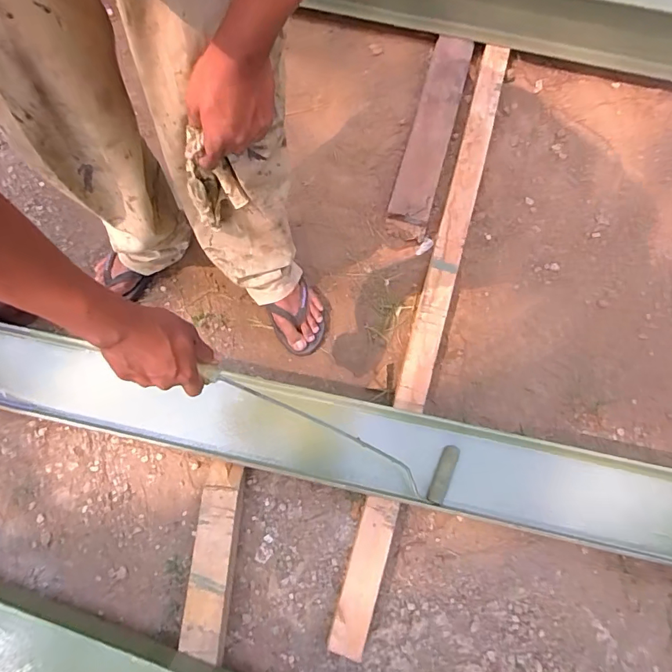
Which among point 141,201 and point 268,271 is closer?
point 141,201

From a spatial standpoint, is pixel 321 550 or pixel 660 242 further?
pixel 660 242

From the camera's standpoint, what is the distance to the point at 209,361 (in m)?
0.559

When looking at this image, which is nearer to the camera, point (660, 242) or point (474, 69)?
point (660, 242)

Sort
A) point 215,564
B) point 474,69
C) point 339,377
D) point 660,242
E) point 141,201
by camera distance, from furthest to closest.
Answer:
point 474,69 > point 660,242 > point 339,377 > point 215,564 > point 141,201

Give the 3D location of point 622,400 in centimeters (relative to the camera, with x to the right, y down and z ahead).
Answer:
(58.2, 13.1, 92.8)

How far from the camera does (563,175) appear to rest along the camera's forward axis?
108.8 cm

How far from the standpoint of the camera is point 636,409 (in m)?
0.925

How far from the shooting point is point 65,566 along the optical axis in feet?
2.679

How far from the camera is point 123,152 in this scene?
623mm

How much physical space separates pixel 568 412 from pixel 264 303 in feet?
2.126

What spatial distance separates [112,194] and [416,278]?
61.0 cm

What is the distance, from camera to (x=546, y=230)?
1.033m

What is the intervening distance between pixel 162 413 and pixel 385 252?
1.885 feet

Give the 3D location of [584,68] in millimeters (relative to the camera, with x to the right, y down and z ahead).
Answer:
(655, -705, 1203)

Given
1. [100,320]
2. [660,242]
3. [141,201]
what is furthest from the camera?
[660,242]

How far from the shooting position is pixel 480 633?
80.8cm

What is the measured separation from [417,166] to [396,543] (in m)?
0.812

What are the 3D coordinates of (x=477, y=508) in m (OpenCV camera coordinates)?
(0.233, 0.285, 0.753)

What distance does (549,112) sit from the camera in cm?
113.9

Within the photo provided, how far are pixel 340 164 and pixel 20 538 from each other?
1024 mm

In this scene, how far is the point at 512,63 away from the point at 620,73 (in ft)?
0.967

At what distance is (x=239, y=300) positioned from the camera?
977 mm
